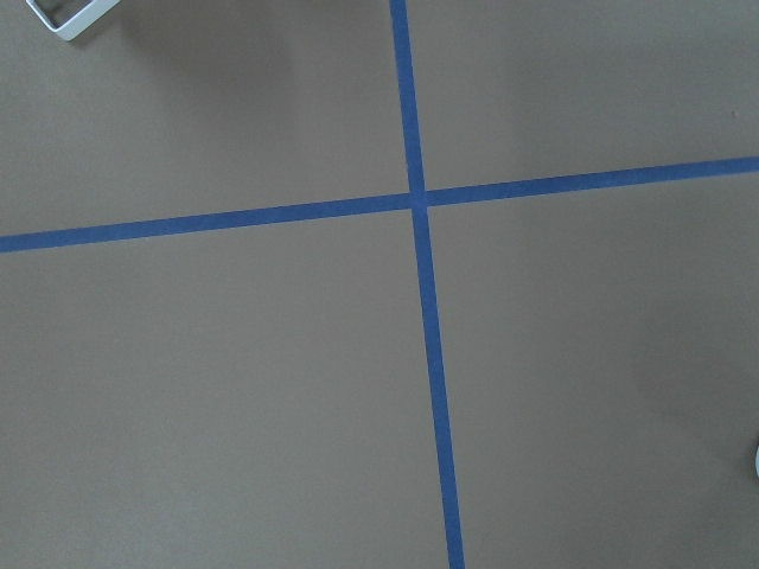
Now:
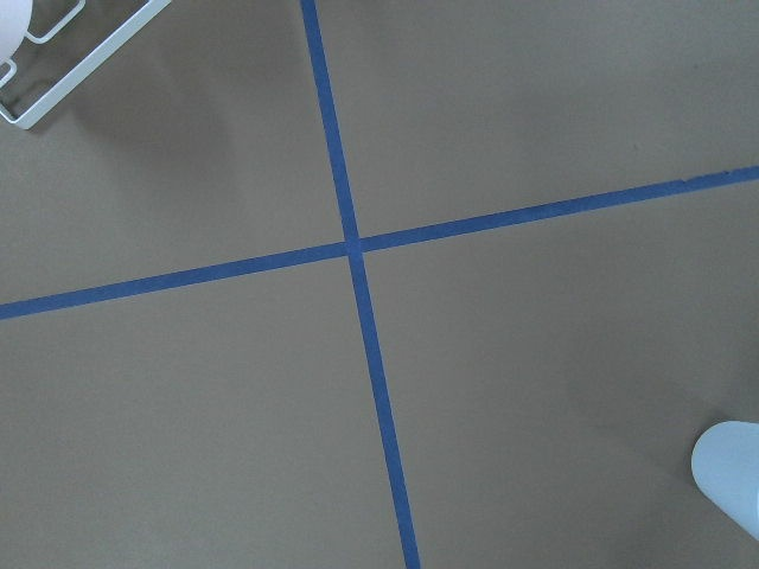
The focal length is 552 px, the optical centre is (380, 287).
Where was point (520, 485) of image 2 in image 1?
[573, 467]
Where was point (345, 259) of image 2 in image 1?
[408, 212]
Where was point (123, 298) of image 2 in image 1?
[165, 236]
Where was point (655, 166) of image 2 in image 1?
[752, 137]
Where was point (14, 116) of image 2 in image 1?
[55, 24]
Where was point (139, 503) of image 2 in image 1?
[169, 456]
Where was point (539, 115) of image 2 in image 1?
[633, 70]
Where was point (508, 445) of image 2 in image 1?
[565, 424]
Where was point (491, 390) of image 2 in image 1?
[553, 365]
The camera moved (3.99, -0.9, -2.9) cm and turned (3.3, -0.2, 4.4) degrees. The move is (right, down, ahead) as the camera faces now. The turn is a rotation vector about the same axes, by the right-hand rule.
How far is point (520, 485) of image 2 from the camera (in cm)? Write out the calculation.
Same point in image 1: (573, 467)
Lens distortion: small
With the camera's turn undone = (573, 467) rotated by (-3.3, 0.2, -4.4) degrees = (594, 487)
Shift in x = 594 - 520 = 74 px
Pixels from centre = 594 - 380 = 214 px
Depth = (focal length * move right - pixels from centre * move ahead) / shift = (552 * 3.99 - 214 * (-2.9)) / 74 = (2202.48 - (-620.6)) / 74 = 2823.08 / 74 = 38.1 cm
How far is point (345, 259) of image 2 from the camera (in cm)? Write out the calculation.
Same point in image 1: (408, 212)
Lens distortion: small
With the camera's turn undone = (408, 212) rotated by (-3.3, 0.2, -4.4) degrees = (405, 242)
Shift in x = 405 - 345 = 60 px
Pixels from centre = 405 - 380 = 25 px
Depth = (focal length * move right - pixels from centre * move ahead) / shift = (552 * 3.99 - 25 * (-2.9)) / 60 = (2202.48 - (-72.5)) / 60 = 2274.98 / 60 = 37.9 cm
